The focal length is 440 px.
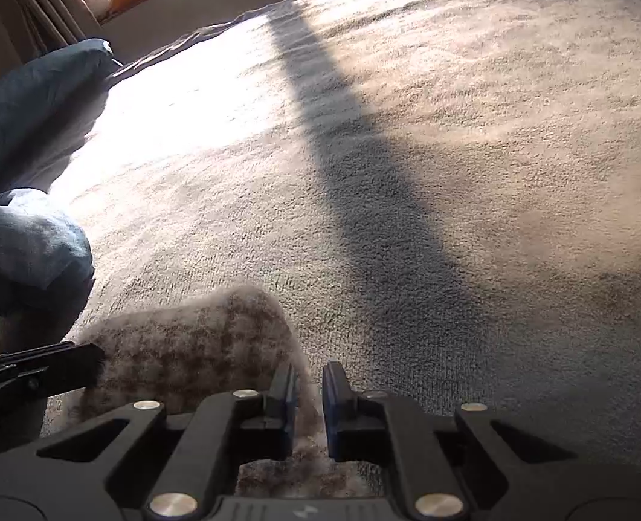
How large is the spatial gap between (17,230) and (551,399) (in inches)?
16.74

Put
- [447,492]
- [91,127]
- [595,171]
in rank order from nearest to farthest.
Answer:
[447,492] < [595,171] < [91,127]

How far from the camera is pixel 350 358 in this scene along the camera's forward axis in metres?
0.253

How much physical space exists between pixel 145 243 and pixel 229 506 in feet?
1.286

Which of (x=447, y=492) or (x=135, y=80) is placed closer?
(x=447, y=492)

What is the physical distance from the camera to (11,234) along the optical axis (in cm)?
33.8

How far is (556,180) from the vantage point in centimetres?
30.5

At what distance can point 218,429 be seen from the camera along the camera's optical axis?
0.080 metres

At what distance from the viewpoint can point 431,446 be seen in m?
0.076

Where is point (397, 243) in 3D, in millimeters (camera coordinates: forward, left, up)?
(308, -52, 12)

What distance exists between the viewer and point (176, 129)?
0.602m

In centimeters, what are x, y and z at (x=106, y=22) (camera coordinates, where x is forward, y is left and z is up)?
(168.3, 94.6, 108.4)

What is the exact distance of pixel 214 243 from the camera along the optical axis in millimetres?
376

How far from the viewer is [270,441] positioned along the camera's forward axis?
0.303 ft

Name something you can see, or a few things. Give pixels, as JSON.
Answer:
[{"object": "fuzzy checked garment", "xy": [190, 347]}]

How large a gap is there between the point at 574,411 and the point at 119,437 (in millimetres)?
201

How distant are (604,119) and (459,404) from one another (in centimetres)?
29.9
